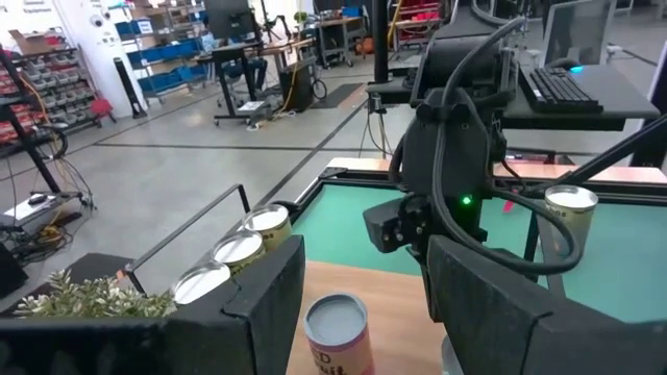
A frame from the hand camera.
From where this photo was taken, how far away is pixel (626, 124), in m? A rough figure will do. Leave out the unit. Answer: 0.87
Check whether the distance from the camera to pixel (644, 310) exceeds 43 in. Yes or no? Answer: No
